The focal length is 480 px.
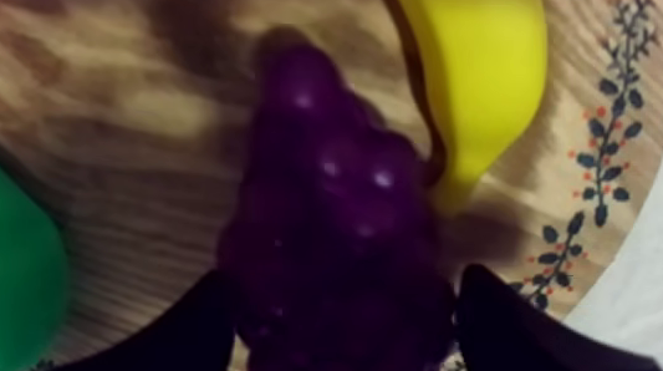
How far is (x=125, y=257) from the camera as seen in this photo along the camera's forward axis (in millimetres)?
163

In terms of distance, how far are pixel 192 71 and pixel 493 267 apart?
120 millimetres

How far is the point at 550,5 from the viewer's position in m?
0.126

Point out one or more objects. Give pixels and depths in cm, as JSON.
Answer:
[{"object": "banana", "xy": [478, 42], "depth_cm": 10.4}, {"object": "wooden board", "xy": [103, 106], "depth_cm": 14.0}]

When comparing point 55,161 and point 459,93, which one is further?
point 55,161

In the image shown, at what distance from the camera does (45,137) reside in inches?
5.64

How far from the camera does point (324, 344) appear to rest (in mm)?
119

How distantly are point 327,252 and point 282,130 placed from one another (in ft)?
0.107

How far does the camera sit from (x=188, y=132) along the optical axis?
0.145 meters

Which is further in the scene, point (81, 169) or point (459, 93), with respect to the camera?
point (81, 169)

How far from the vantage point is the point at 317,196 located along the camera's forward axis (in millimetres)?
119

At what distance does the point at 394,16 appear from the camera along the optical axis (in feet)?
0.436

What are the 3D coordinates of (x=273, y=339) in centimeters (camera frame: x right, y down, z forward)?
(-1.6, 4.1, 12.4)

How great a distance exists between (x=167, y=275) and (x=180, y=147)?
0.165 feet

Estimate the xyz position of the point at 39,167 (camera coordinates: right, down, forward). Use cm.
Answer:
(-10.3, -0.6, 14.7)

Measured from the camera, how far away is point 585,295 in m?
0.165

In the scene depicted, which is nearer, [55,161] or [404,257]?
[404,257]

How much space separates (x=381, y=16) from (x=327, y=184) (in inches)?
2.09
